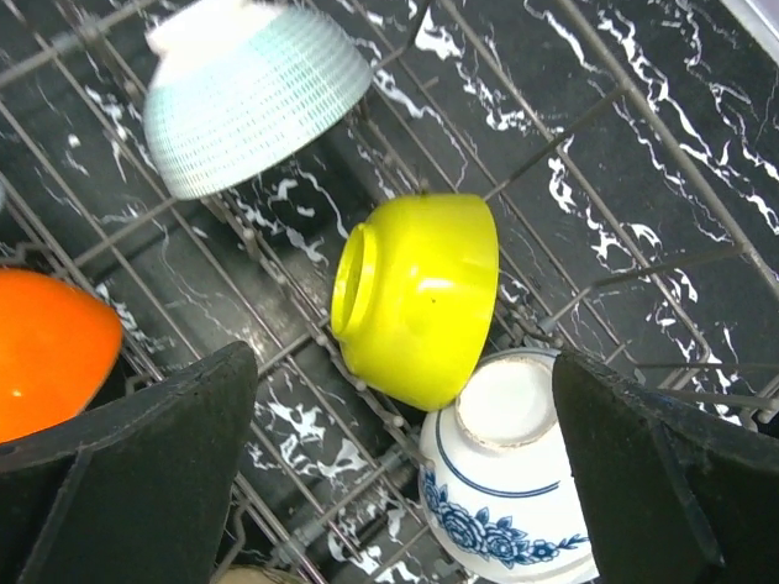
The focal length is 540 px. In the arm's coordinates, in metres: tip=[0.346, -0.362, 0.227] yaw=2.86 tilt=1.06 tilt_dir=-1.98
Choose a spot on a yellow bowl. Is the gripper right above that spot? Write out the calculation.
Yellow bowl: pixel (415, 284)
Spot straight below the gripper: (353, 366)
Error right in the picture ≈ 0.020 m
Error up in the picture ≈ 0.033 m
Picture right, in the arm's axes = (cos(yaw), sin(yaw)) = (cos(2.86), sin(2.86)) = (-0.961, 0.278)
Picture up, in the arm's axes = (-sin(yaw), cos(yaw)) = (-0.278, -0.961)
Move = error right · picture right + error up · picture up = 0.020 · (-0.961, 0.278) + 0.033 · (-0.278, -0.961) = (-0.028, -0.026) m
Goal = tip + move = (0.346, -0.362) + (-0.028, -0.026) = (0.318, -0.388) m
Length of the move = √((-0.028)² + (-0.026)²) = 0.038 m
Lined up (within 0.02 m)? 0.038 ≥ 0.02, so no
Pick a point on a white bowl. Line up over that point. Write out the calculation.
White bowl: pixel (503, 506)
Spot straight below the gripper: (353, 366)
Error right in the picture ≈ 0.057 m
Error up in the picture ≈ -0.057 m
Picture right, in the arm's axes = (cos(yaw), sin(yaw)) = (cos(2.86), sin(2.86)) = (-0.961, 0.278)
Picture up, in the arm's axes = (-sin(yaw), cos(yaw)) = (-0.278, -0.961)
Move = error right · picture right + error up · picture up = 0.057 · (-0.961, 0.278) + (-0.057) · (-0.278, -0.961) = (-0.039, 0.071) m
Goal = tip + move = (0.346, -0.362) + (-0.039, 0.071) = (0.307, -0.291) m
Length of the move = √((-0.039)² + 0.071²) = 0.081 m
Lined up before moving (within 0.02 m)? 0.081 ≥ 0.02, so no
